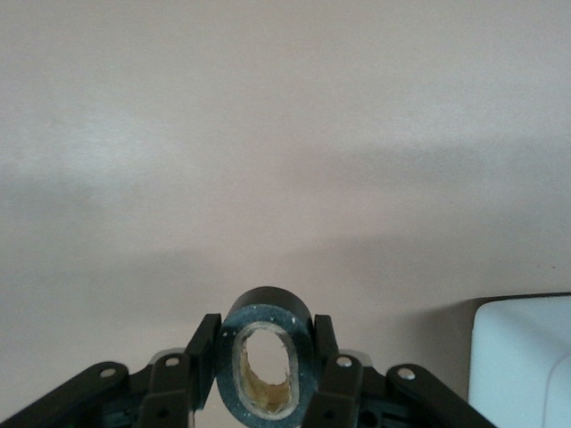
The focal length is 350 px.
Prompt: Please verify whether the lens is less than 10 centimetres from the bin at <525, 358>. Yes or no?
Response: No

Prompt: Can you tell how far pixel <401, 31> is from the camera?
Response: Roughly 26.1 centimetres from the viewpoint.

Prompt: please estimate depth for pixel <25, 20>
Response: Pixel <25, 20> sits about 24.8 centimetres away.

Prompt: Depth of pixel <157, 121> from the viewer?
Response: It's 26.3 centimetres away.

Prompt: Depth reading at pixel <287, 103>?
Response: Approximately 26.5 centimetres.

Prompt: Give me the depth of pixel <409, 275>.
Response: Somewhere near 29.1 centimetres.

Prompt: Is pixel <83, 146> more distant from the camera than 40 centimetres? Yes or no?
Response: No

